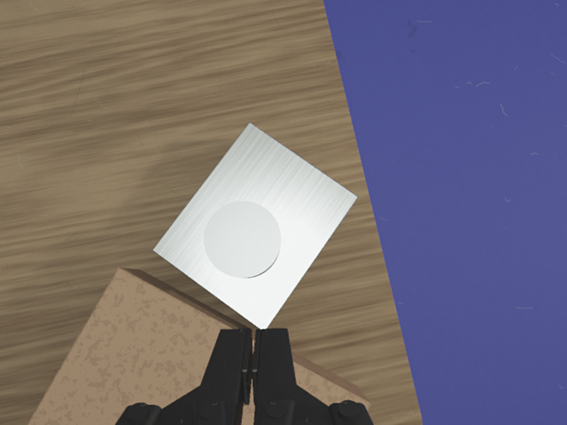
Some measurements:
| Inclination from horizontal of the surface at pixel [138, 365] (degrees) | 0 |
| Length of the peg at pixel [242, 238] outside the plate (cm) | 2.4 |
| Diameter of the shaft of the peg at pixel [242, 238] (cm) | 3.2 |
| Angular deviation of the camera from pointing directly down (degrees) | 9 |
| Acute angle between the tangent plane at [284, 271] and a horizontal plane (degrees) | 0 |
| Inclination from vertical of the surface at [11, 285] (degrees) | 90 |
